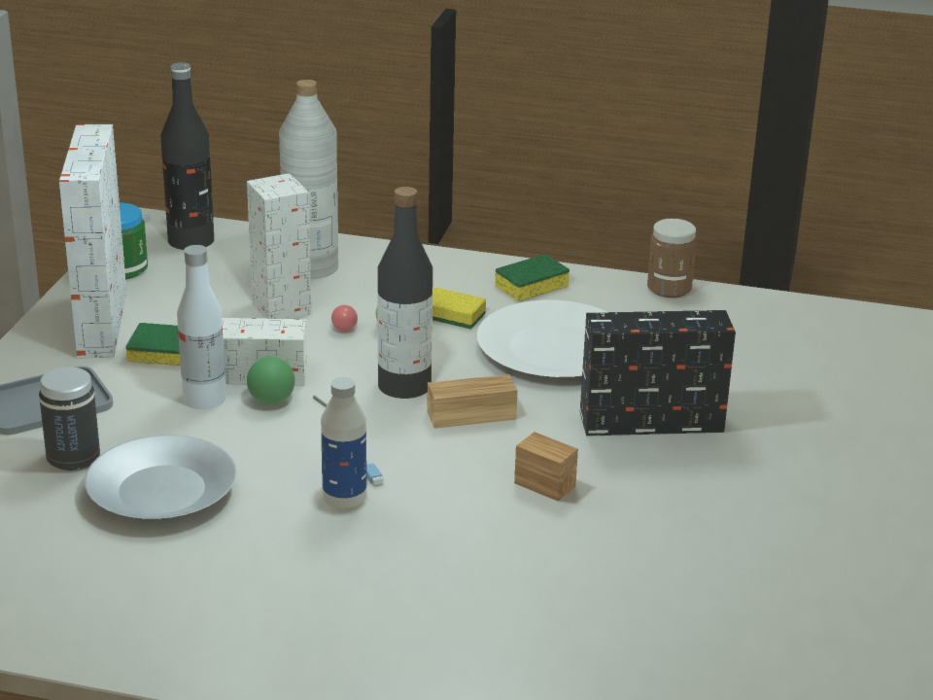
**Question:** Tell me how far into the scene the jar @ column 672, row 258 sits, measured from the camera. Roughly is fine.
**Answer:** The camera is 2.7 metres from the jar @ column 672, row 258.

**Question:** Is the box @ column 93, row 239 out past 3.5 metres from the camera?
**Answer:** No

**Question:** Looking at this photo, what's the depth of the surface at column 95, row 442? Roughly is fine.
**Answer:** 2.3 metres.

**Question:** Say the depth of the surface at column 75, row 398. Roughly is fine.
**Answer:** 2.2 metres or so.

